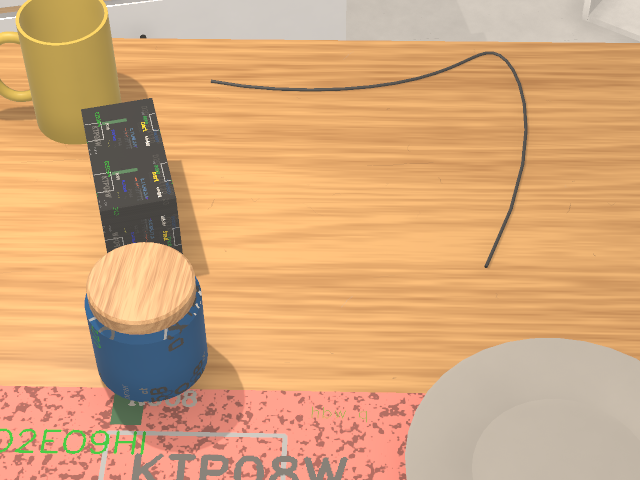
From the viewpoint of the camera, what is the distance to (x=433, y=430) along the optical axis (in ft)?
3.214

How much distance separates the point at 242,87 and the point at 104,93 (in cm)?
14.0

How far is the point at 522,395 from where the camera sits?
3.311 ft

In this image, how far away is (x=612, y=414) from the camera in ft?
3.278

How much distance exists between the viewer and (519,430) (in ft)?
3.249

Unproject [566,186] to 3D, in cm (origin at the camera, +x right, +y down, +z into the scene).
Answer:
(21.5, -4.7, 116.7)

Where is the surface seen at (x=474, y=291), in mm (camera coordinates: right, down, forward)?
(125, 42, 1087)

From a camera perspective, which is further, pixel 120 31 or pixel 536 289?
pixel 120 31

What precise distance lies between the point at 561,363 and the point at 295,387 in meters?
0.204

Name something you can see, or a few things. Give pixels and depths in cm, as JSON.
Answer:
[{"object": "jar", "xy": [146, 322], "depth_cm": 94.3}]

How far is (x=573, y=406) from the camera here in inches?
39.55

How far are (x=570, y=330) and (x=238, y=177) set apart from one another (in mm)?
320

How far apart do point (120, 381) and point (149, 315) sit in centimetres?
7.6

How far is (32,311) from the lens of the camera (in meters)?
1.075

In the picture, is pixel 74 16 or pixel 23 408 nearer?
pixel 23 408

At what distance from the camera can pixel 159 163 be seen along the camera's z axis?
108.1cm

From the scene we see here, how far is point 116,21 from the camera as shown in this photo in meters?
1.696

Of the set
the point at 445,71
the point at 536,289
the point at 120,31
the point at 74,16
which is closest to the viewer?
the point at 536,289
